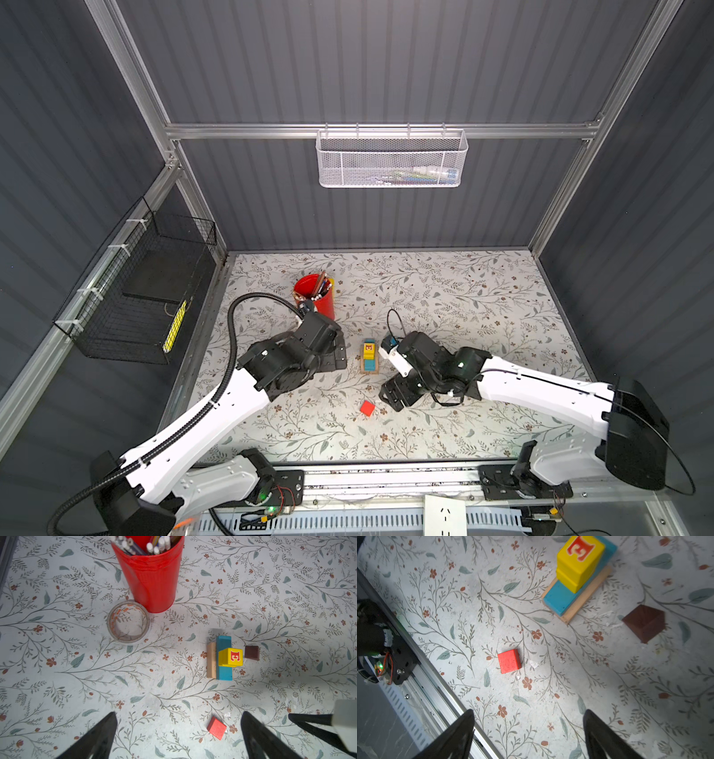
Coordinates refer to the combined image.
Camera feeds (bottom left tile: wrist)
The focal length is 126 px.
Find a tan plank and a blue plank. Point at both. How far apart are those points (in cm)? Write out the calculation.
Tan plank: at (211, 659), depth: about 28.0 cm
Blue plank: at (224, 641), depth: about 27.3 cm
Difference across the image: about 4.7 cm
Depth difference = 28.0 - 27.3 = 0.7 cm
Total distance = sqrt(difference across the image^2 + depth difference^2) = sqrt(4.7^2 + 0.7^2) = 4.8 cm
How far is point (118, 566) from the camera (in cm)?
31.9
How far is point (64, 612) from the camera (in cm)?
28.2
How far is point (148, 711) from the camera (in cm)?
26.9
